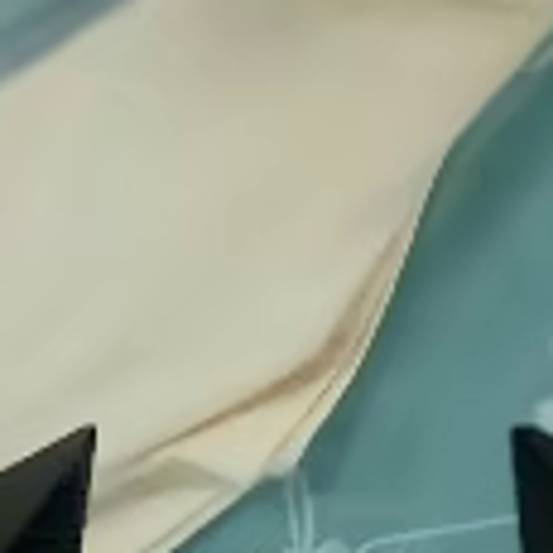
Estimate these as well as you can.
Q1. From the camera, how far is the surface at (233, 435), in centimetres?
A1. 32.7 cm

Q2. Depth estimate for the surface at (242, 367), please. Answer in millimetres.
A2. 316 mm

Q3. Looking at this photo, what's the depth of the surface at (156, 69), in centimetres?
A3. 30.6 cm

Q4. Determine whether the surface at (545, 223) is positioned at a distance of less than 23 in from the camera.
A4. yes

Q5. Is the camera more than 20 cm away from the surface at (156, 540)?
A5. yes

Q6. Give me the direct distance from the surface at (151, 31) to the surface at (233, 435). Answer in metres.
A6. 0.119 m

